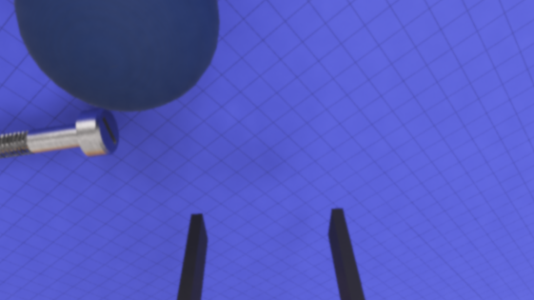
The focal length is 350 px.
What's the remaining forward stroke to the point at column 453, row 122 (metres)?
0.028 meters
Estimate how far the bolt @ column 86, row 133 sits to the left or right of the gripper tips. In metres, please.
0.054 meters left
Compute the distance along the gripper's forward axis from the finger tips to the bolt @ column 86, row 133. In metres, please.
0.008 meters
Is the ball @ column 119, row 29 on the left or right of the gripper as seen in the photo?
Left
